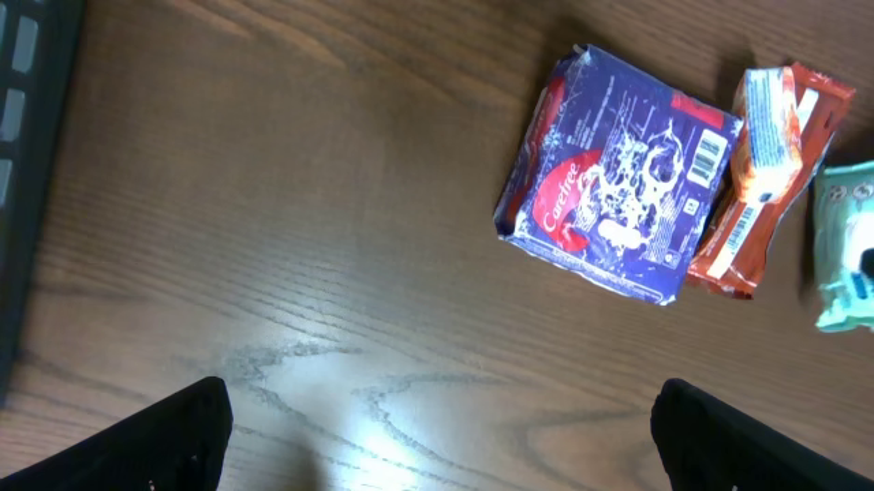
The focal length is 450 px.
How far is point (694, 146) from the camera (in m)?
0.26
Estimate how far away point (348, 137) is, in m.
0.29
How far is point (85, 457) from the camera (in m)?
0.06
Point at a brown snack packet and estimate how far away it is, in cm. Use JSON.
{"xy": [727, 270], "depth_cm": 30.7}
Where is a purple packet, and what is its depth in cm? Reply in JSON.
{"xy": [605, 202], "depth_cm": 25.7}
